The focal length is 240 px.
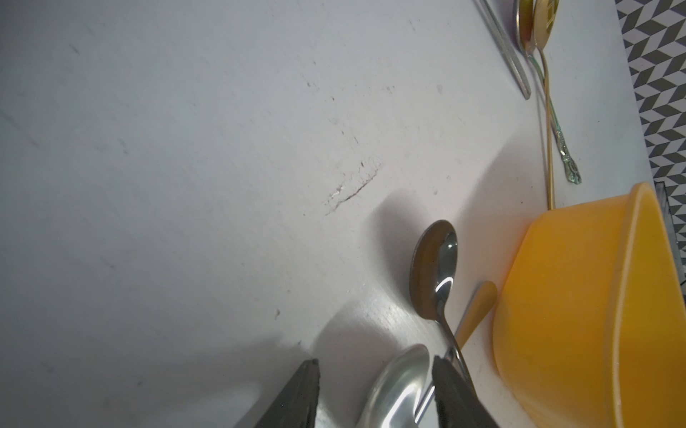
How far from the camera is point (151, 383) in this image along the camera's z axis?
0.254 ft

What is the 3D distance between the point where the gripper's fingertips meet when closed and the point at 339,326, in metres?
0.022

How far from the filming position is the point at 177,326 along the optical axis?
0.268 feet

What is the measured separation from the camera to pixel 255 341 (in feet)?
0.307

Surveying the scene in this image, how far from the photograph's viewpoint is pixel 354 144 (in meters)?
0.123

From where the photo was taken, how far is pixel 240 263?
0.304 feet

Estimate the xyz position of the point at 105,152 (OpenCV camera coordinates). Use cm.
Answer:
(-8.1, -2.3, 7.6)

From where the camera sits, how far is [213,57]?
92 millimetres

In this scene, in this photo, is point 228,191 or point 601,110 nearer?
point 228,191

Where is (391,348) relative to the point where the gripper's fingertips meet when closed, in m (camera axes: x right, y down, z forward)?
(0.014, 0.007, 0.030)

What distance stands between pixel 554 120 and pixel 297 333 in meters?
0.301

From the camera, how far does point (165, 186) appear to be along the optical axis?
83 mm

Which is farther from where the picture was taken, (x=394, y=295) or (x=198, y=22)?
(x=394, y=295)

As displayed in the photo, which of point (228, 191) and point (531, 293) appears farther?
point (531, 293)

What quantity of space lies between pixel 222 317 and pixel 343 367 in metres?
0.056

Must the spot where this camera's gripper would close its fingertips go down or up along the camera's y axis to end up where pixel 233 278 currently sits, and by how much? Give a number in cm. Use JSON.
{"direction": "up", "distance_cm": 3.3}

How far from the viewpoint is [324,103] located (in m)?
0.115

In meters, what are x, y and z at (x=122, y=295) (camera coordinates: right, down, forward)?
(-0.076, 0.019, 0.076)

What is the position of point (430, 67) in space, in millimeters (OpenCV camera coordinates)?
(43, -99, 156)

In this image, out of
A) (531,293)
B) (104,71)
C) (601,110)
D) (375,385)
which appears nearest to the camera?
(104,71)

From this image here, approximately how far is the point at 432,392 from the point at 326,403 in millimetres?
53

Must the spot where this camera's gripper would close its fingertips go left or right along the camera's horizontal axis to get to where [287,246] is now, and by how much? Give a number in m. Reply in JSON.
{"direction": "left", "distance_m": 0.033}

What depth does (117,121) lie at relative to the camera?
0.077 m

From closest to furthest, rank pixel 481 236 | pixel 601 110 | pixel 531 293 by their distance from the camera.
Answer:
1. pixel 531 293
2. pixel 481 236
3. pixel 601 110

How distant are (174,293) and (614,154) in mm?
526

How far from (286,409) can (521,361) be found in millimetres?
137

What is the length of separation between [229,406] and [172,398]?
18mm
